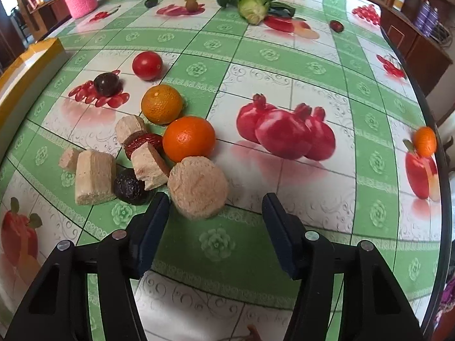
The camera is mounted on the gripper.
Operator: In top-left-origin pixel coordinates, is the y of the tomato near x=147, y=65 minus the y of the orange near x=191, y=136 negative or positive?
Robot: negative
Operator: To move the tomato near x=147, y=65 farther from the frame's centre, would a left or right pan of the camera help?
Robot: right
